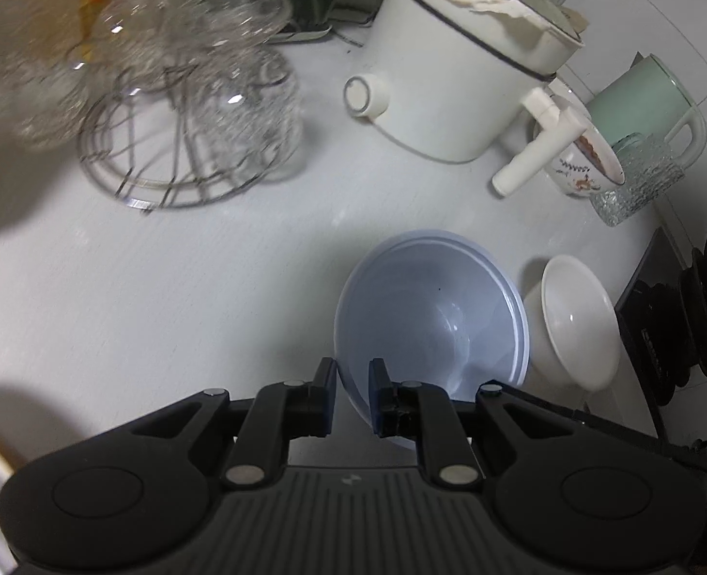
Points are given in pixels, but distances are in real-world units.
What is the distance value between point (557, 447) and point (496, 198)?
0.324 meters

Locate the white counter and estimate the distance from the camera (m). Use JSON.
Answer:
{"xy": [184, 279], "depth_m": 0.203}

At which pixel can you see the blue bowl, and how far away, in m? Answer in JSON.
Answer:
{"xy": [431, 318], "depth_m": 0.210}

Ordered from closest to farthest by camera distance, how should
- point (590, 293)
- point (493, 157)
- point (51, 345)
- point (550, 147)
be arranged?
point (51, 345) < point (550, 147) < point (590, 293) < point (493, 157)

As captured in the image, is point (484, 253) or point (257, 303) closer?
point (484, 253)

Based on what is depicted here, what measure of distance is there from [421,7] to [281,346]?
259 millimetres

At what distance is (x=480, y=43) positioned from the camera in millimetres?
206

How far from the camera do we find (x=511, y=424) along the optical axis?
7.8 cm

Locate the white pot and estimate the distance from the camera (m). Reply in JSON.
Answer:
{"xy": [455, 71], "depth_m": 0.233}

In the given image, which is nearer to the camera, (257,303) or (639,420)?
(257,303)

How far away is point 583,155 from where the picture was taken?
33.0cm

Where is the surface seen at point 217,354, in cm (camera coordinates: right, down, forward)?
(-7.7, 3.8, 19.4)

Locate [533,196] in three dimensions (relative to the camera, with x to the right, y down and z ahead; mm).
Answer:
(209, -105, 375)

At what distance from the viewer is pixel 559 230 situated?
37.1 centimetres

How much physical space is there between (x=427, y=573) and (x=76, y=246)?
24.4 centimetres

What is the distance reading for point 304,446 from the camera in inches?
7.50

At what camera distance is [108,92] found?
0.728 feet

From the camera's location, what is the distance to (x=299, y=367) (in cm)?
20.8

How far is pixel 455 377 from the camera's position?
8.27 inches

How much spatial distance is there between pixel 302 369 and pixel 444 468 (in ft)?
0.503
